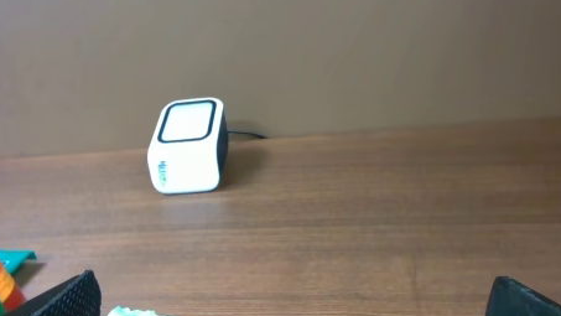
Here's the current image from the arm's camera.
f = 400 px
how far ahead of the gripper tips is the white cube-shaped scanner at <187, 146> along its axis
(in mm)

382

Determine the left-right offset of the white cube-shaped scanner at <187, 146> from the fingertips. (in mm)

left: 134

